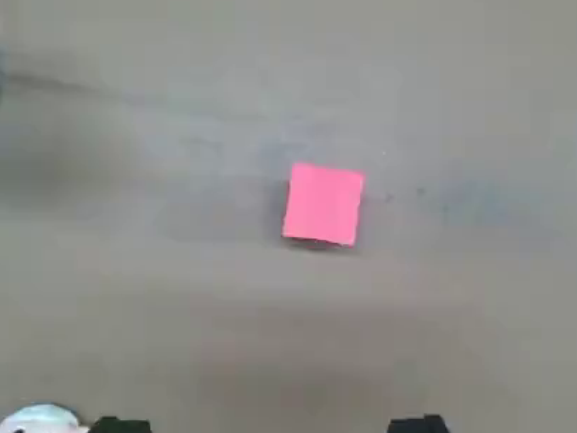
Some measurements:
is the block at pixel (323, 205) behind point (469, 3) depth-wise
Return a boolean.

false

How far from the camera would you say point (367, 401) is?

Estimated at 58.0 cm.

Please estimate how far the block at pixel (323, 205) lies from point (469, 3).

Straight line: 29.4 cm.

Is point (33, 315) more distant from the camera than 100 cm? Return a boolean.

false

